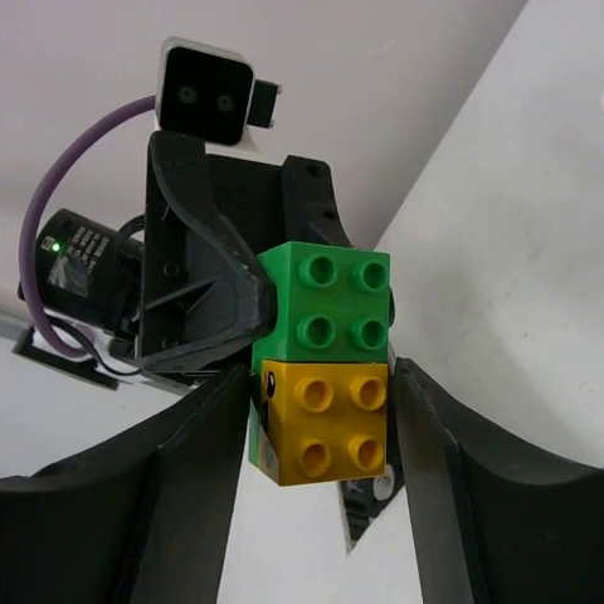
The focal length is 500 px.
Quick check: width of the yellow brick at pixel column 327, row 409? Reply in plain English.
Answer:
The yellow brick at pixel column 327, row 409 is approximately 32 mm in width.
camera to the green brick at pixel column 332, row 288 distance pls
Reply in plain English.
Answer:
The green brick at pixel column 332, row 288 has a depth from the camera of 135 mm.
